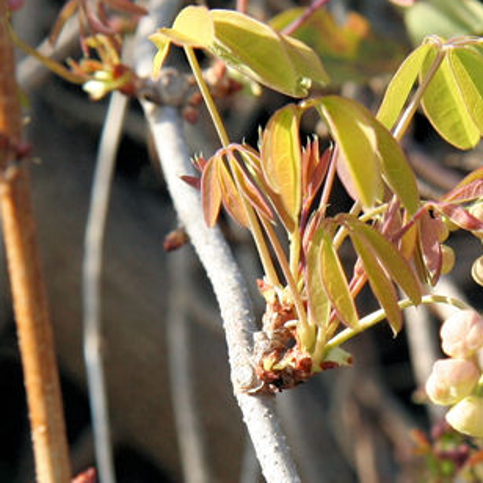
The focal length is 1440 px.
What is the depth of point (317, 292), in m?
0.29
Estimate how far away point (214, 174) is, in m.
0.29
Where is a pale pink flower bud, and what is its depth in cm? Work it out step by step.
Location: (463, 333)
Edge pixels: (447, 355), (479, 314)
Size in pixels = sqrt((479 - 447)^2 + (355 - 314)^2) = 52 px
Actual size: about 1.0 cm
Depth = focal length * actual size / size in pixels = 1440 * 1.0 / 52 = 27.7 cm
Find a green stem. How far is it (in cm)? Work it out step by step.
Location: (383, 315)
Edge pixels: (325, 347), (464, 301)
Size in pixels = sqrt((464 - 325)^2 + (347 - 301)^2) = 146 px
Actual size: about 3.0 cm
Depth = focal length * actual size / size in pixels = 1440 * 3.0 / 146 = 29.6 cm
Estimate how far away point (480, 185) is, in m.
0.30
